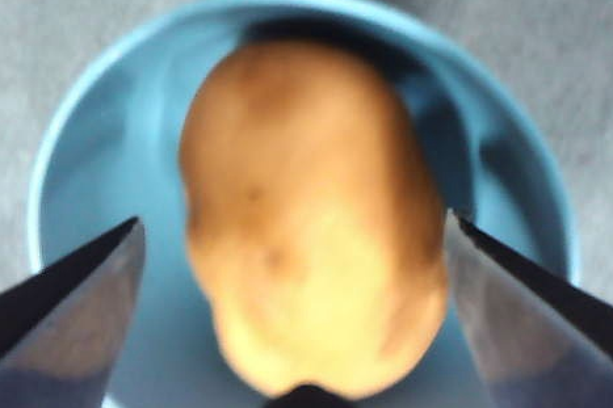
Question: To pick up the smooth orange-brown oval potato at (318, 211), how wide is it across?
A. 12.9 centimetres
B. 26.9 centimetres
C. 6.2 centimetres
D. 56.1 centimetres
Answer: C

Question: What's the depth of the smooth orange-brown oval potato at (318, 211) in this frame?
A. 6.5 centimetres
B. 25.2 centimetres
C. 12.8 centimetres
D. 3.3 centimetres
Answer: C

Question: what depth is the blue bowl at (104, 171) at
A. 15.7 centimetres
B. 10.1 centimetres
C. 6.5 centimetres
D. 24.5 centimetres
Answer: A

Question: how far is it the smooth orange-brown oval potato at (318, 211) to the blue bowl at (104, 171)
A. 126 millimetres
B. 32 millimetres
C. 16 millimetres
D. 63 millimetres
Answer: D

